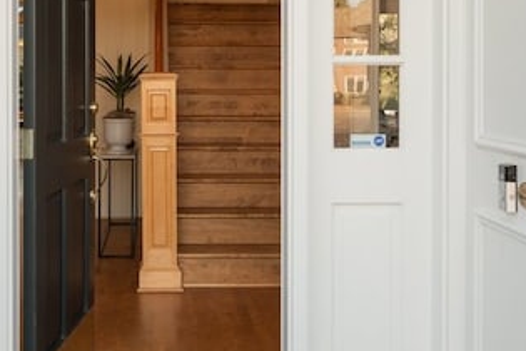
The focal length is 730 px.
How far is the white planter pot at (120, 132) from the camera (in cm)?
607.0
